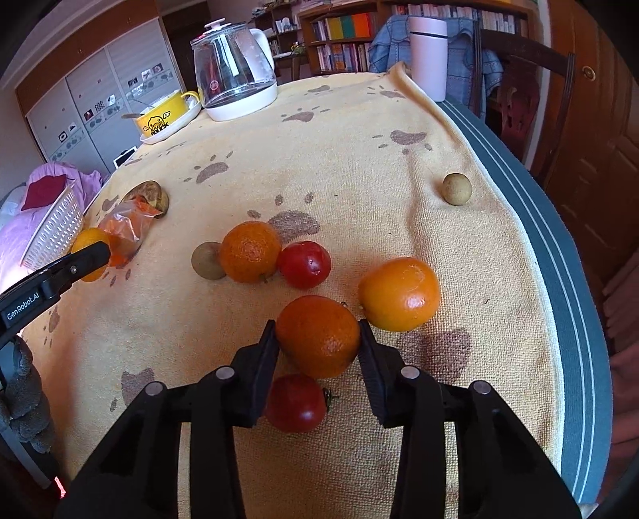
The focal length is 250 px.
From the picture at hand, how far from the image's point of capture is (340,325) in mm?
99

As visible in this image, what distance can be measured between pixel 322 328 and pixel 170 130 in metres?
0.539

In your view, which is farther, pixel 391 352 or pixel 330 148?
pixel 330 148

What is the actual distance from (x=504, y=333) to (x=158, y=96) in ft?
12.846

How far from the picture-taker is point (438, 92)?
1.009 feet

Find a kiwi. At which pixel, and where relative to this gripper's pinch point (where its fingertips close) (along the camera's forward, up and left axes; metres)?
[208,260], offset (0.022, 0.038, 0.073)

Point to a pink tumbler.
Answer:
(429, 56)

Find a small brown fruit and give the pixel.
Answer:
(456, 189)

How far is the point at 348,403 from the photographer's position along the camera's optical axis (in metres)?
0.104

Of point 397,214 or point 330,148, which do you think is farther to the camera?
point 330,148

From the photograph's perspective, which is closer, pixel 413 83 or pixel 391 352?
pixel 391 352

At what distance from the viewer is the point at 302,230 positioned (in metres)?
0.177

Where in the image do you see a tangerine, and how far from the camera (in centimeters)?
(250, 252), 13.4 centimeters

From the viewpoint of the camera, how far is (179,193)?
0.250 m

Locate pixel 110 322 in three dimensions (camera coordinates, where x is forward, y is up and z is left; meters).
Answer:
(0.156, -0.053, 0.184)

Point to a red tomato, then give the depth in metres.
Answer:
[296,403], 0.092 metres

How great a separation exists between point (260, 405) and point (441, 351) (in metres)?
0.088

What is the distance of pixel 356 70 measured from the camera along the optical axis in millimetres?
1258

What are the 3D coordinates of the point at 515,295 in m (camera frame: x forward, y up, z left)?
(0.108, -0.019, -0.116)

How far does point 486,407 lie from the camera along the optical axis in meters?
0.051

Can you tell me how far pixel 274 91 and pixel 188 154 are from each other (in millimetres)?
210

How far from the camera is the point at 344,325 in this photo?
100mm
